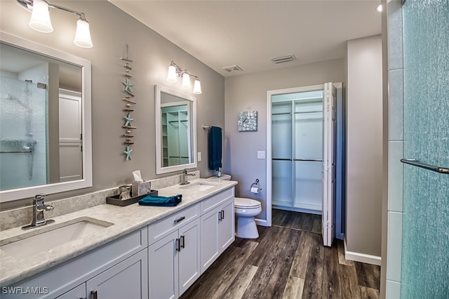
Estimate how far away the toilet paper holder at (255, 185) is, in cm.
334.2
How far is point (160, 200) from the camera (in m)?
1.566
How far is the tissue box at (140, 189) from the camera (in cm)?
172.3
